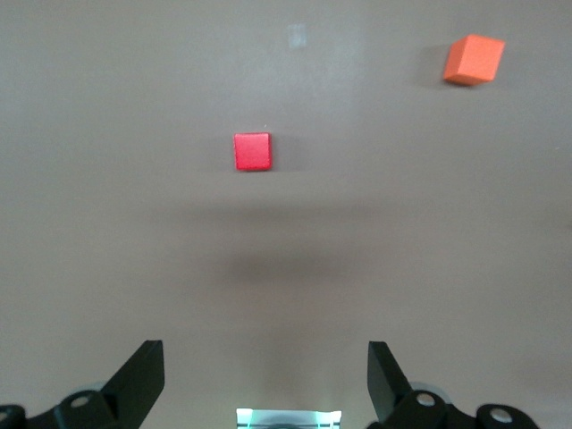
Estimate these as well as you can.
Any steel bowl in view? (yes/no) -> No.
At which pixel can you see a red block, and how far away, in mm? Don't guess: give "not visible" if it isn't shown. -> 252,150, 482 mm
